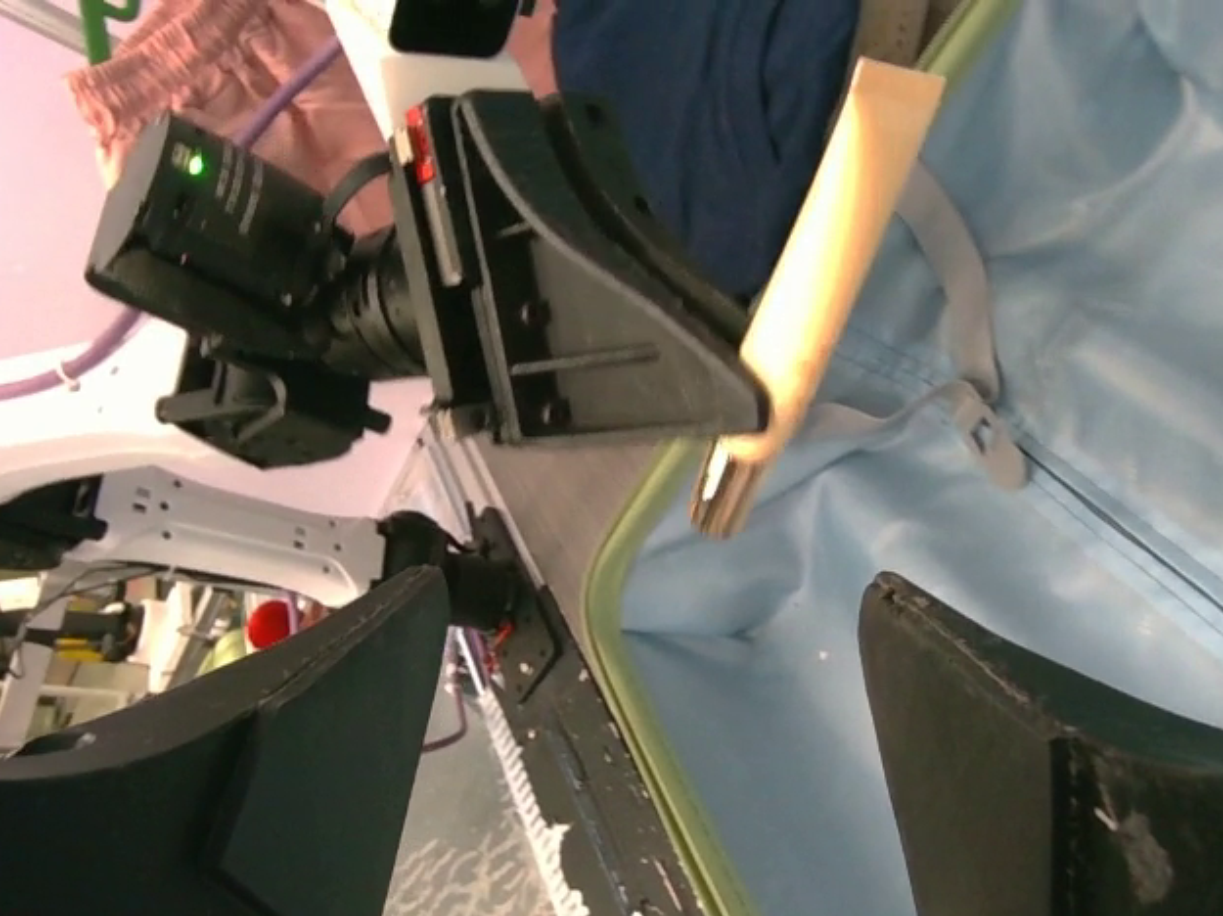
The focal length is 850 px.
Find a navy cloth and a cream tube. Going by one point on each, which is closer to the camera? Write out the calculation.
Navy cloth: at (719, 73), depth ≈ 48.9 cm
Cream tube: at (891, 102), depth ≈ 17.2 cm
Compare the depths: 17.2 < 48.9
Closer to the camera: cream tube
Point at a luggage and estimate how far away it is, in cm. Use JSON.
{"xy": [1214, 167], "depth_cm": 39.0}
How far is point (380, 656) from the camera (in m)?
0.112
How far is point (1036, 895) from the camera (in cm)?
7.9
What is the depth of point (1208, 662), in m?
0.341
